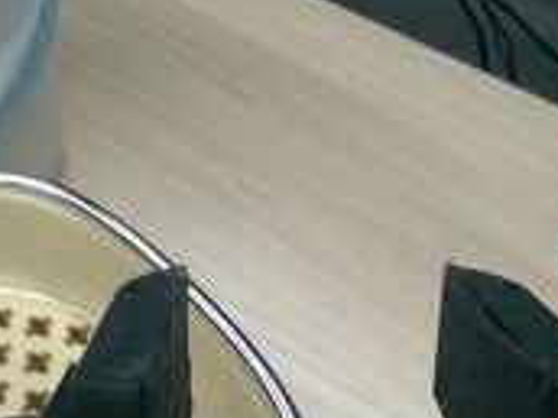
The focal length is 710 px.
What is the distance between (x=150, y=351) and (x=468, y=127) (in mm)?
359

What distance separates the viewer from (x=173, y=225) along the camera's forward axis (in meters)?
0.345

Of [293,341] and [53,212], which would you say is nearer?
[53,212]

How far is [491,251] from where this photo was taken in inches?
13.71

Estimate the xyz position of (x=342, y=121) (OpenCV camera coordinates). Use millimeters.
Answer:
(35, -48, 406)

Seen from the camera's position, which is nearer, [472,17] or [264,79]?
[264,79]

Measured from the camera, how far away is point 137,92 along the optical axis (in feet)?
1.349

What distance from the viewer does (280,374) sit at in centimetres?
29.4

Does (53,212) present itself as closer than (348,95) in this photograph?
Yes

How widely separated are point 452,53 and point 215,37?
117.0cm

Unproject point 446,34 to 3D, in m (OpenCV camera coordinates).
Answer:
(0.359, -0.374, 1.576)

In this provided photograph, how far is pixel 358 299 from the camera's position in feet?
1.057

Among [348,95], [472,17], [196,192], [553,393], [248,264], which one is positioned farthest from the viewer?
[472,17]

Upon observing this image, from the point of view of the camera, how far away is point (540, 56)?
60.64 inches

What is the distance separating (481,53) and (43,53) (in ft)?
4.552

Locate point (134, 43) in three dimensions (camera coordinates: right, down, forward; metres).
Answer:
(-0.089, -0.101, 0.442)

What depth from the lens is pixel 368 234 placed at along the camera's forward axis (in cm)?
35.0

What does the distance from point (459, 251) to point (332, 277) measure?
0.066 meters

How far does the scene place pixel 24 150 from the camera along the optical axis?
31.5 cm

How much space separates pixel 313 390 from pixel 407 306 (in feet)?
0.206

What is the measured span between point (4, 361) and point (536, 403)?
0.145 m

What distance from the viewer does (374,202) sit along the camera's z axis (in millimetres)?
365

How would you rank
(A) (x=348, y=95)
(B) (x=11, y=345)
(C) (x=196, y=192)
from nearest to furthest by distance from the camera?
(B) (x=11, y=345), (C) (x=196, y=192), (A) (x=348, y=95)
